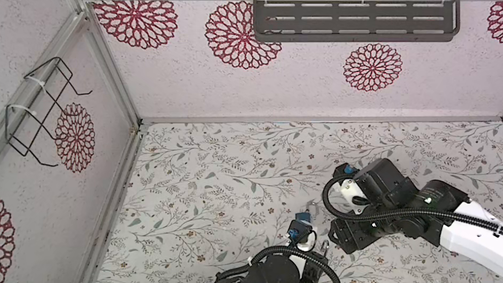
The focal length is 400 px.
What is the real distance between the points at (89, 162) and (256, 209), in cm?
45.2
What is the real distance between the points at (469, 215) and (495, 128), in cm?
80.9
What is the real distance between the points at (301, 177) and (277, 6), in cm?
44.7
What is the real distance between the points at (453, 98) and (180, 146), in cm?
84.9
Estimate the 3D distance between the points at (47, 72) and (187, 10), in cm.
35.5
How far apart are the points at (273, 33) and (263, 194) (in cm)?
42.9
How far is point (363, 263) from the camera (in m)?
0.939
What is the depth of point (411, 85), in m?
1.200
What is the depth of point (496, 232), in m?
0.498
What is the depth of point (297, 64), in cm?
113.3
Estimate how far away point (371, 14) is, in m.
0.956
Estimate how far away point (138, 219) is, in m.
1.015
